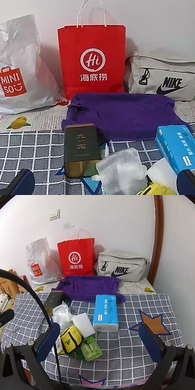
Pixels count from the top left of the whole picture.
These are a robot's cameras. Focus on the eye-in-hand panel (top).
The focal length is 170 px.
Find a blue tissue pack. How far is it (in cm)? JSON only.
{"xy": [182, 148], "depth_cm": 36.2}
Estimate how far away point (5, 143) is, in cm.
42.3
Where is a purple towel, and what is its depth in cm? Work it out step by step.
Pixel: (123, 112)
Edges: (64, 118), (179, 117)
Apparent size = √((179 − 64)² + (118 − 117)²) = 115 px
Actual size ≈ 35.2 cm
Depth = focal length × actual size ÷ apparent size = 170 × 35.2 ÷ 115 = 52.0 cm
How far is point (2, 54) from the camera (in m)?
0.40
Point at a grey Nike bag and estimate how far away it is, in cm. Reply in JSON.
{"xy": [167, 76], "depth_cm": 60.4}
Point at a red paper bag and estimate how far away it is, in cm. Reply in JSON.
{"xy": [92, 63], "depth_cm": 55.8}
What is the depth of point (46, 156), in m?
0.41
